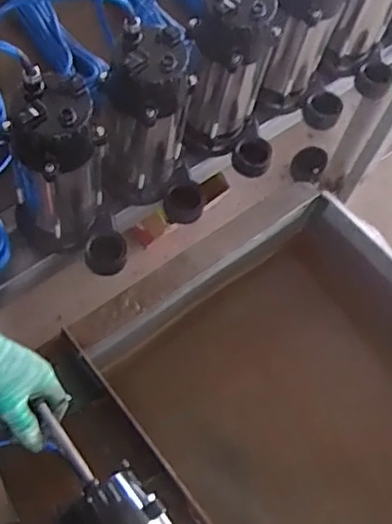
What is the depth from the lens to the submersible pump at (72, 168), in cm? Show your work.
Edge pixels: (59, 74), (95, 274)
Real size across the line of sight ≈ 24.3 cm
Size in the image = √((95 - 59)² + (274 - 74)²) = 203 px
Focal length ≈ 600 px
Depth = focal length · real size / size in the image = 600 · 24.3 / 203 = 71.8 cm
